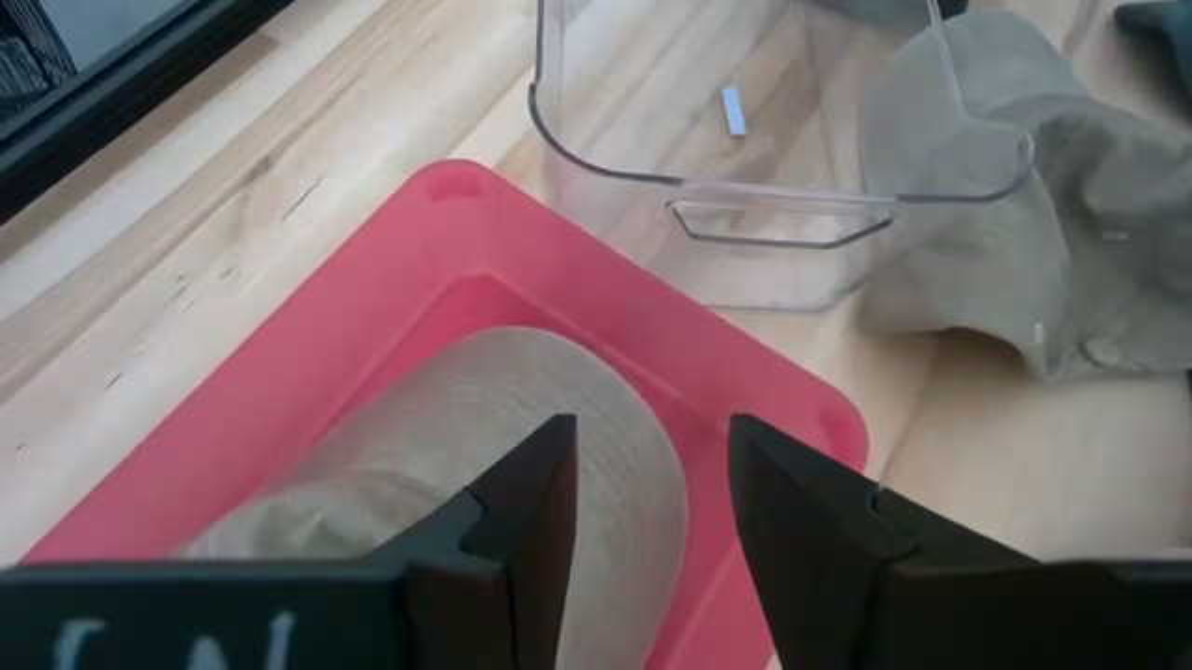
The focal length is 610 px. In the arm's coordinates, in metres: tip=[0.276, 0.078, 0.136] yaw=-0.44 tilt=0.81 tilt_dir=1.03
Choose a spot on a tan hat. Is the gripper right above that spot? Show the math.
Tan hat: pixel (423, 438)
Spot straight below the gripper: (600, 534)
Error right in the picture ≈ -0.062 m
Error up in the picture ≈ 0.031 m
Picture right, in the arm's axes = (cos(yaw), sin(yaw)) = (cos(-0.44), sin(-0.44)) = (0.905, -0.426)
Picture up, in the arm's axes = (-sin(yaw), cos(yaw)) = (0.426, 0.905)
Move = error right * picture right + error up * picture up = -0.062 * (0.905, -0.426) + 0.031 * (0.426, 0.905) = (-0.043, 0.054) m
Goal = tip + move = (0.276, 0.078) + (-0.043, 0.054) = (0.233, 0.132) m
Length of the move = sqrt((-0.043)^2 + 0.054^2) = 0.069 m
Lined up (within 0.02 m)? 0.069 >= 0.02, so no
